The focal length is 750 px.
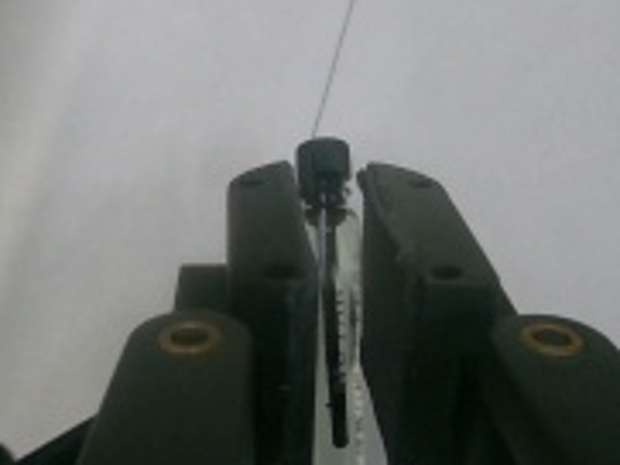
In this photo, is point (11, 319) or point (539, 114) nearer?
point (11, 319)

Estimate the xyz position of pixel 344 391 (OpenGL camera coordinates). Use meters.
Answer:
(0.004, -0.020, -0.092)

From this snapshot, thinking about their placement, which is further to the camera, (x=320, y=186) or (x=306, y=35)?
(x=306, y=35)

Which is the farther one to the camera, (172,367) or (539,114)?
(539,114)

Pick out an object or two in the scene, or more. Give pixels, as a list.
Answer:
- small clear vial [333, 360]

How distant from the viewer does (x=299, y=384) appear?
8.7cm

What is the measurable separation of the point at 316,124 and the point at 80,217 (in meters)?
0.049

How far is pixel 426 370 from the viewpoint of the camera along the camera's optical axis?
86 millimetres

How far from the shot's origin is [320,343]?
0.309ft

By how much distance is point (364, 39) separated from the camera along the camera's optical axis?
0.510 feet

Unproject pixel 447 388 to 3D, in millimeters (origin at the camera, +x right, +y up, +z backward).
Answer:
(16, -18, -87)

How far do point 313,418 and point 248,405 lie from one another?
0.065ft

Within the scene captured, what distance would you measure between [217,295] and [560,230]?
0.251 ft

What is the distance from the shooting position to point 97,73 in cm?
14.9

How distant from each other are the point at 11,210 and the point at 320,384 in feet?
0.249

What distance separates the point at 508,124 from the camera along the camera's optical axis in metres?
0.150

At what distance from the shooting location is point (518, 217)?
143mm

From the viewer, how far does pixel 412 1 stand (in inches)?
6.27
